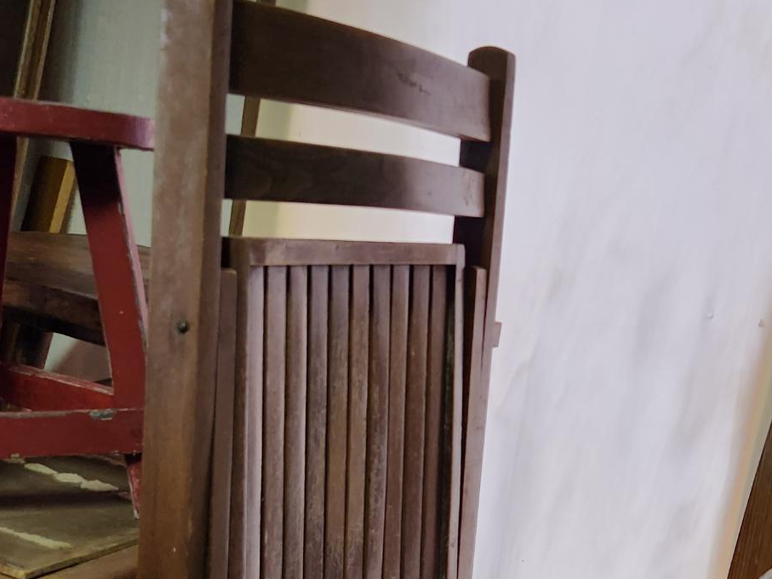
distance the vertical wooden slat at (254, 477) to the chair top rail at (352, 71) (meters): 0.4
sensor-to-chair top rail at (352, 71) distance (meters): 1.2
